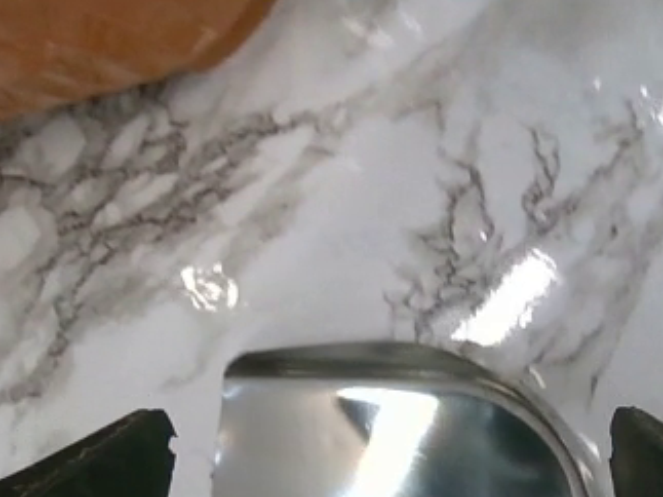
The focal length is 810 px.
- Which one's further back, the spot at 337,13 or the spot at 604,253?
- The spot at 337,13
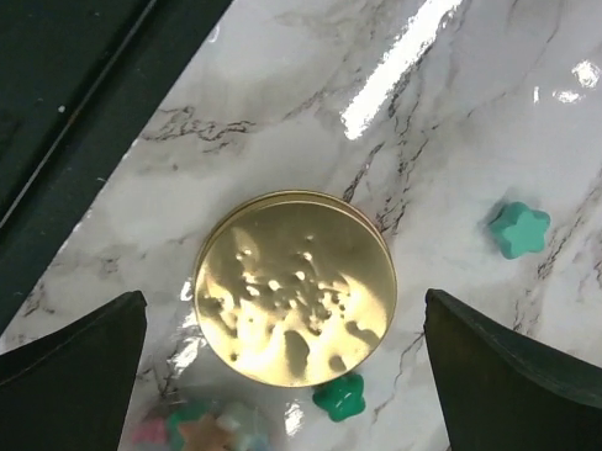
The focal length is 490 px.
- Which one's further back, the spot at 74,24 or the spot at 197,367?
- The spot at 197,367
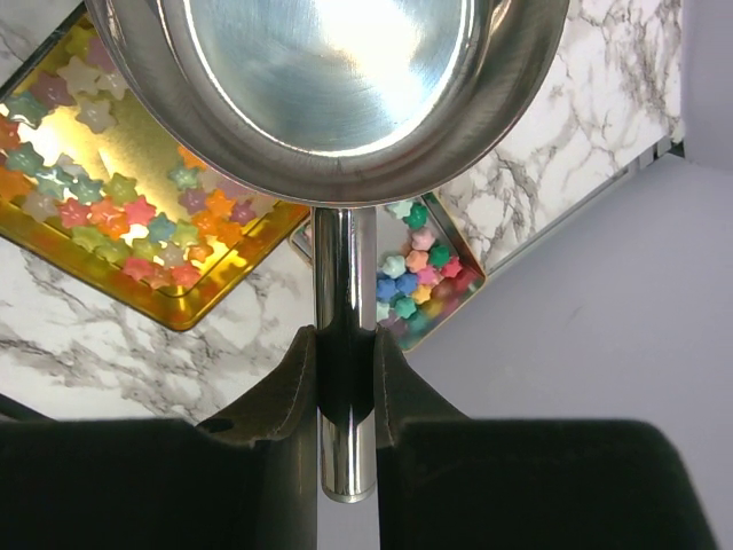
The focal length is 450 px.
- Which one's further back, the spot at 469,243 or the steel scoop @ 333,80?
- The spot at 469,243
